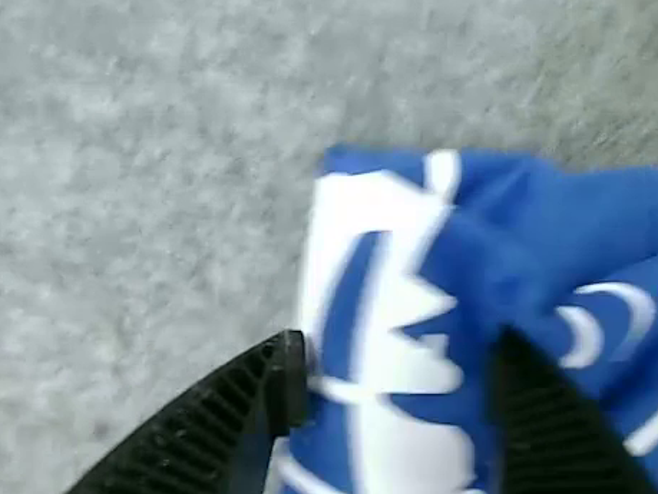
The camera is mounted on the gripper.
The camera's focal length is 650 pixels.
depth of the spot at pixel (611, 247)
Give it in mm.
121 millimetres
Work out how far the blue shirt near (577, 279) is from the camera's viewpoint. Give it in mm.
121 millimetres
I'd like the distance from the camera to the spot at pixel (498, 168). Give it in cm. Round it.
12 centimetres
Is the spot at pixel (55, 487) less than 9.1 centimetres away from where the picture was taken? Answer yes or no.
No
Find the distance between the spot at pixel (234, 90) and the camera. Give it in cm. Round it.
13 centimetres
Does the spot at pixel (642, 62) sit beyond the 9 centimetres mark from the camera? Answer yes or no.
Yes
